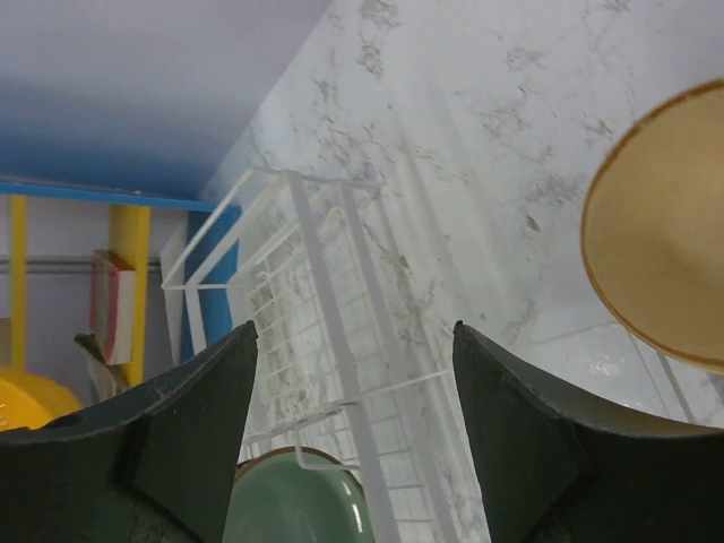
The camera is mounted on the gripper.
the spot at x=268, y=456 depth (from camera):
10.9 inches
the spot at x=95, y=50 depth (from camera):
19.0 inches
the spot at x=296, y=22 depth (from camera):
20.2 inches
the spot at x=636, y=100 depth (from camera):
10.3 inches
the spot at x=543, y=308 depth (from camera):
12.1 inches
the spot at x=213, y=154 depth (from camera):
27.8 inches
